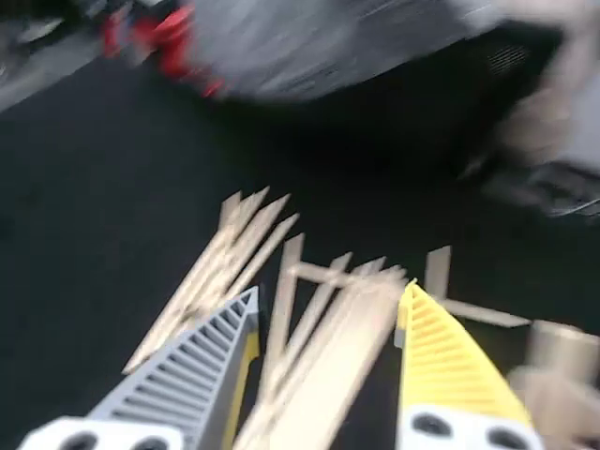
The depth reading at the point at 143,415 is 3 in.
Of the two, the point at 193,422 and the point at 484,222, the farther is the point at 484,222.
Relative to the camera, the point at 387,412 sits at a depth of 11 in.
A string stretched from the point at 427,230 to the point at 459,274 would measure 2 in.
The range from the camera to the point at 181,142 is 16 in.
